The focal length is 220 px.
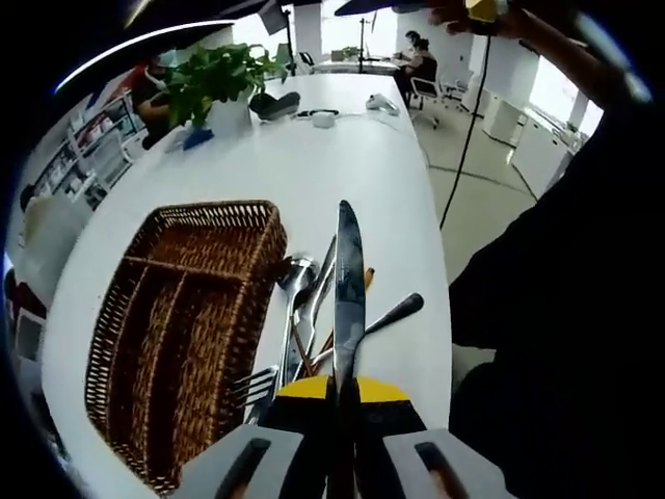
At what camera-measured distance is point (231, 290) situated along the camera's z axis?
213 millimetres

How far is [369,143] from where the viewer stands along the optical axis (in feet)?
1.323

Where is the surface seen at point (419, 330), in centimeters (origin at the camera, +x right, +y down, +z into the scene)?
(7.4, 5.9, 20.6)

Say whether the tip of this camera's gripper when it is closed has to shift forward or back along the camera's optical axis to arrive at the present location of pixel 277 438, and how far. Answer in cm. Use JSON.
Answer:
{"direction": "back", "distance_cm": 7.3}

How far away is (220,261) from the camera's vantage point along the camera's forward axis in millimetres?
248

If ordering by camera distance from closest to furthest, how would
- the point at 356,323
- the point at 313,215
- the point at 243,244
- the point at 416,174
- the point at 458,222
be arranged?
1. the point at 356,323
2. the point at 243,244
3. the point at 313,215
4. the point at 416,174
5. the point at 458,222

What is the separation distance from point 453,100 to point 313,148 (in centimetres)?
465.7

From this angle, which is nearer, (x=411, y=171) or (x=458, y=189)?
(x=411, y=171)

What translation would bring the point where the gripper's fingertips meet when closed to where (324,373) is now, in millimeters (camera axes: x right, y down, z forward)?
(-16, 43, 60)

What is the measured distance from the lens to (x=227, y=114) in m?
0.444

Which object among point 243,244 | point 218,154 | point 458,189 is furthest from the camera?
point 458,189

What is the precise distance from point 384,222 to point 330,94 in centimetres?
79.0

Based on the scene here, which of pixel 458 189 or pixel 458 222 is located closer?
pixel 458 222

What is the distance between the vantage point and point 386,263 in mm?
247

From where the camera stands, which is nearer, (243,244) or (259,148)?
(243,244)

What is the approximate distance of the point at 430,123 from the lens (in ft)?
7.289

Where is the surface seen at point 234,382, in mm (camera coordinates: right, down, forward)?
(-96, 96, 154)

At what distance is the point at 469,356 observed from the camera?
2.948 ft

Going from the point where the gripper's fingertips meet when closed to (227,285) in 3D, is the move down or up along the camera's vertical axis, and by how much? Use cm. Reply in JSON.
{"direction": "up", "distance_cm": 3.5}

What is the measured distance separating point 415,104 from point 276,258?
11.510ft

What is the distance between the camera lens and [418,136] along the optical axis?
193.4cm

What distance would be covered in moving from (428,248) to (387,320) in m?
0.109

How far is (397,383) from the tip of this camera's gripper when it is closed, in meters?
0.092

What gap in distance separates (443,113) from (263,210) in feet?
12.141

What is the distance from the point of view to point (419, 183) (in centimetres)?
32.9

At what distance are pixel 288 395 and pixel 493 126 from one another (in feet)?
11.388

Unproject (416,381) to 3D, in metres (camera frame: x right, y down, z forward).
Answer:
(0.066, 0.103, 0.179)
